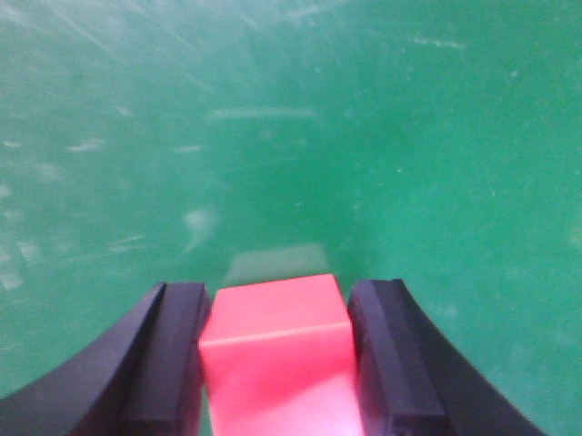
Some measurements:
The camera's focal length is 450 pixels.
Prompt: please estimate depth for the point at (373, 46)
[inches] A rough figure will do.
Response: 5 in

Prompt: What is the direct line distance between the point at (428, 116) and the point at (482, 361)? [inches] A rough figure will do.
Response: 3 in

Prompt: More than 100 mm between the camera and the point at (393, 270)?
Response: Yep

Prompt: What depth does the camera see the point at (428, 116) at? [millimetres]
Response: 142 mm

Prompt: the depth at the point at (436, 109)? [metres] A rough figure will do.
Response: 0.14 m

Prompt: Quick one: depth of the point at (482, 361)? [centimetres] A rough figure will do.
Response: 16 cm

